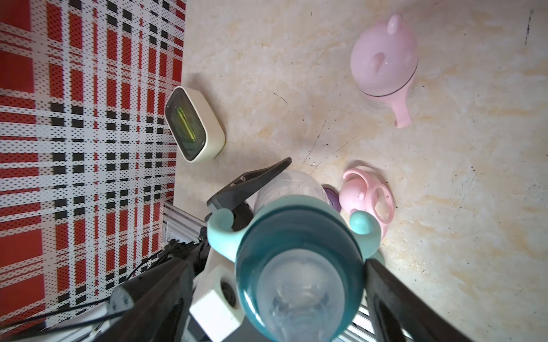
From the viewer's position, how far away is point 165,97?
0.654 meters

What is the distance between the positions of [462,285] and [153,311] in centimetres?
44.7

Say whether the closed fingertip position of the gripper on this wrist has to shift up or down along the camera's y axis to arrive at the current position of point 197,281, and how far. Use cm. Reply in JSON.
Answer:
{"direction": "down", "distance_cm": 2.5}

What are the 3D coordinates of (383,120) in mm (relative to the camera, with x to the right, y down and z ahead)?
(199, -82, 355)

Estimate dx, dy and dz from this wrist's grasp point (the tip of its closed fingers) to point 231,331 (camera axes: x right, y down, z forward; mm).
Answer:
(-29, 46, 26)

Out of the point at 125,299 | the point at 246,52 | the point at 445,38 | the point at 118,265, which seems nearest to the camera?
the point at 125,299

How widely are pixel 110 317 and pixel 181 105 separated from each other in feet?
1.473

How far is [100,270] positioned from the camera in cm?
58.4

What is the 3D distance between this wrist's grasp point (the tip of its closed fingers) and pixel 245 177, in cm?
11.4

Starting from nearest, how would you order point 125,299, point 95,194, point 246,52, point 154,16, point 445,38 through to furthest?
1. point 125,299
2. point 445,38
3. point 246,52
4. point 95,194
5. point 154,16

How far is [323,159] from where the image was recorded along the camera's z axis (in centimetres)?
41.4

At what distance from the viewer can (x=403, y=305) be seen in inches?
2.66

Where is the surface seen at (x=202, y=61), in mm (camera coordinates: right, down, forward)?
(-221, -301, 579)

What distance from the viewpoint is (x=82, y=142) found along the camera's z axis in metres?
0.497

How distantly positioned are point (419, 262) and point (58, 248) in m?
0.833

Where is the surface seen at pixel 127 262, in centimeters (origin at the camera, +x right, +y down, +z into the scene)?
(-50.2, 29.6, 64.6)

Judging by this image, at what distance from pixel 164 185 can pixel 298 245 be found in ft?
2.474

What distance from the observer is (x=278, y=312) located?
8.1cm

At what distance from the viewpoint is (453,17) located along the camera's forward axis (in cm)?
30.0

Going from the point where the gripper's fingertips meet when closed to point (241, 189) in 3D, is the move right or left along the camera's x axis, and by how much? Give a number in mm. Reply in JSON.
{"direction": "left", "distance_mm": 34}

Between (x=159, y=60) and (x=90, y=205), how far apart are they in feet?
1.485

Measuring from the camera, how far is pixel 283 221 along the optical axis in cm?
9.1

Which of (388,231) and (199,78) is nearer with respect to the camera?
(388,231)

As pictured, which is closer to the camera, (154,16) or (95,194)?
(95,194)

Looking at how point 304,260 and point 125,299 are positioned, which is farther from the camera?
point 125,299

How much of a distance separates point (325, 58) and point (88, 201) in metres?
0.700

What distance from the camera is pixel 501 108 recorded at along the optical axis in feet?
0.919
